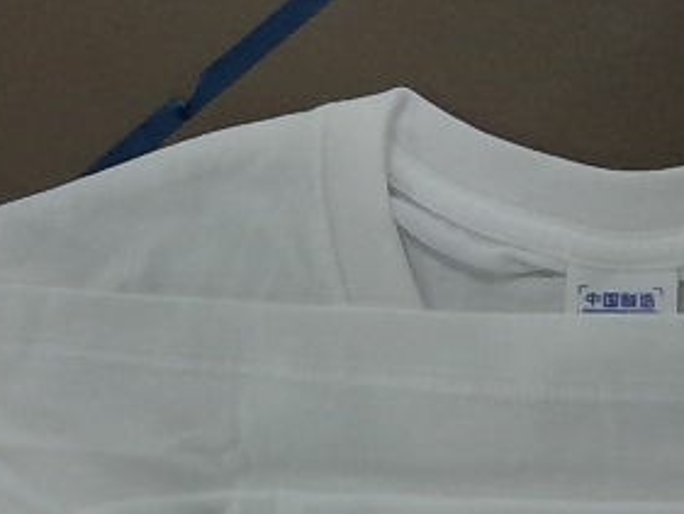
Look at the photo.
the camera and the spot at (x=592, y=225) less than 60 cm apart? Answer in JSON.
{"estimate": true}
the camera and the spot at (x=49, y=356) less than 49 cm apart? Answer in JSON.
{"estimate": true}
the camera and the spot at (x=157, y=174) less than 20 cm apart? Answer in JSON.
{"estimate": false}
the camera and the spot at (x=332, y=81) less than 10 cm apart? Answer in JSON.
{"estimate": false}
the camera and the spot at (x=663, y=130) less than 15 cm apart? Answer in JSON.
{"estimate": false}
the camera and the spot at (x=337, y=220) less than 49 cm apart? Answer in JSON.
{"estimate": true}
